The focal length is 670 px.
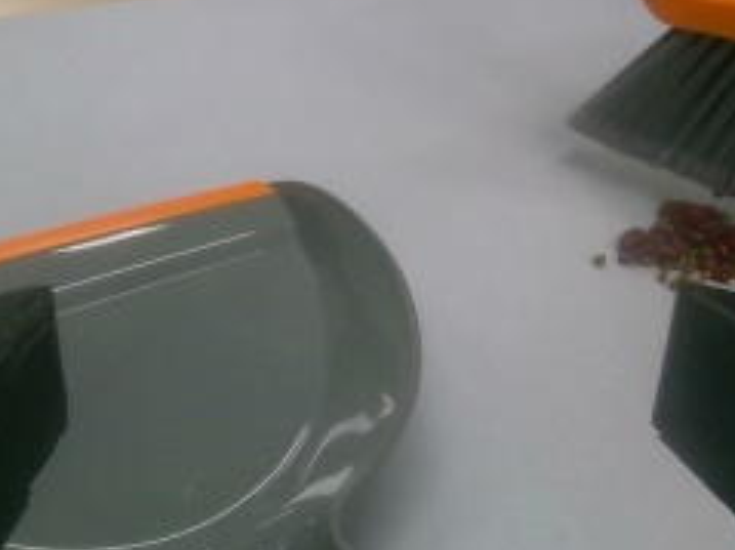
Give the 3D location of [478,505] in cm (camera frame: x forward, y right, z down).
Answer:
(19.1, 3.0, 6.4)

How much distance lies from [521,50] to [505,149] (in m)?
0.126

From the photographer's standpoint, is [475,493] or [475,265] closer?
[475,493]

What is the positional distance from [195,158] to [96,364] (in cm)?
11.8

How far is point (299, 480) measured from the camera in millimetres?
181

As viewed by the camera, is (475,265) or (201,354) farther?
(475,265)

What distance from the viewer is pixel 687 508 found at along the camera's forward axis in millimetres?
206

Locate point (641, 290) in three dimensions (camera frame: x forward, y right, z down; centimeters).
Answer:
(27.7, 10.7, 0.6)

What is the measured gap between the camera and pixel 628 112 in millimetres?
327

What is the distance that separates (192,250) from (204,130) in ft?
0.281

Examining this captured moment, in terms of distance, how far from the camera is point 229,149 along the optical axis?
0.958ft

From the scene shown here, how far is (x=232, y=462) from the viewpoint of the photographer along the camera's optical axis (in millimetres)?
182

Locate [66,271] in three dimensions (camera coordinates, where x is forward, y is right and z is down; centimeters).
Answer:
(21.4, -10.2, -0.1)

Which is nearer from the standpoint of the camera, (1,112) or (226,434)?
(226,434)

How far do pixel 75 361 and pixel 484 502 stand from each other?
0.414ft

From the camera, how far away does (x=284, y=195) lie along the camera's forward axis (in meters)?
0.262

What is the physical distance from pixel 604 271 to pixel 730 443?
8.05 inches

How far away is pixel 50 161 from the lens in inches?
10.26

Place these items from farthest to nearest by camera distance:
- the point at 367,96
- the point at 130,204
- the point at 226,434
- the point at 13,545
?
1. the point at 367,96
2. the point at 130,204
3. the point at 226,434
4. the point at 13,545

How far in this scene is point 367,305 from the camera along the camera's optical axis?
0.766ft

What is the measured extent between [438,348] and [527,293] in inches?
1.99

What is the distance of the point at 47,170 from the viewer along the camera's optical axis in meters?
0.256

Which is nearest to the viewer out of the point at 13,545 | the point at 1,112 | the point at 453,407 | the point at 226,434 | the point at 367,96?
the point at 13,545
